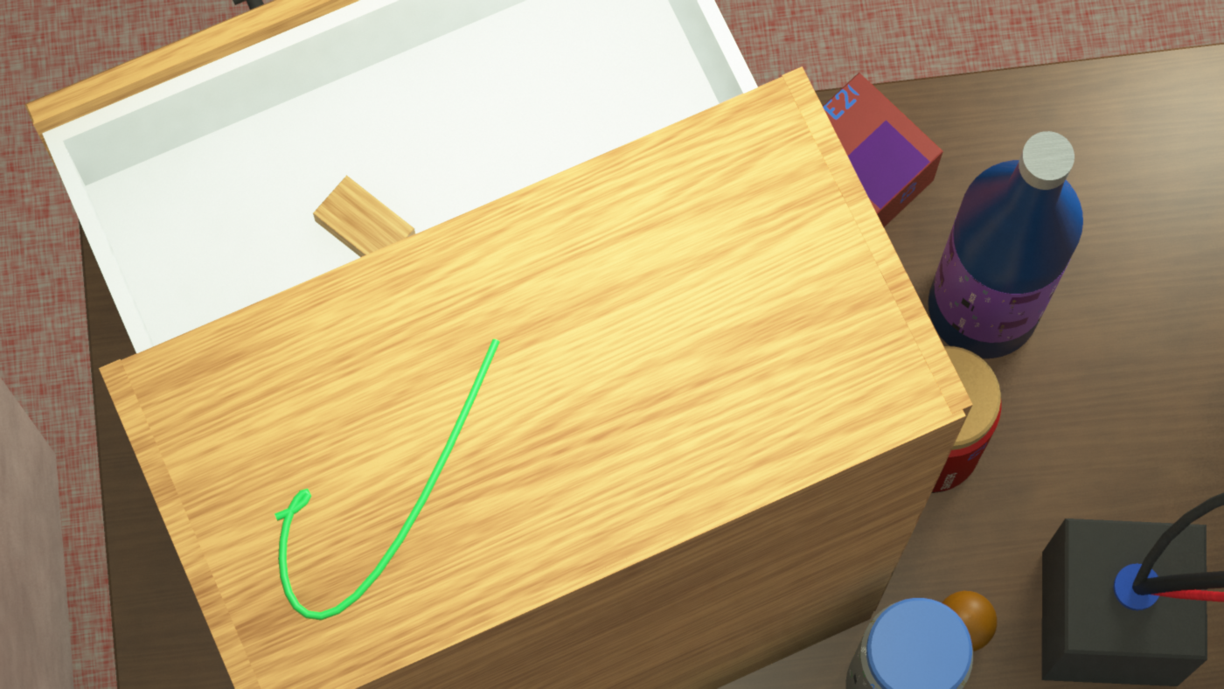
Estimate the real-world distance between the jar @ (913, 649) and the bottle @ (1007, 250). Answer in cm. Approx. 25 centimeters.
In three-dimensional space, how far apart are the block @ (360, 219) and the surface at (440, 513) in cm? Approx. 20 centimeters.
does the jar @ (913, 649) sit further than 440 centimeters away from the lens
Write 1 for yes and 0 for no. 0
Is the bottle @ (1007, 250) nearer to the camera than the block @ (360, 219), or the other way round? The block.
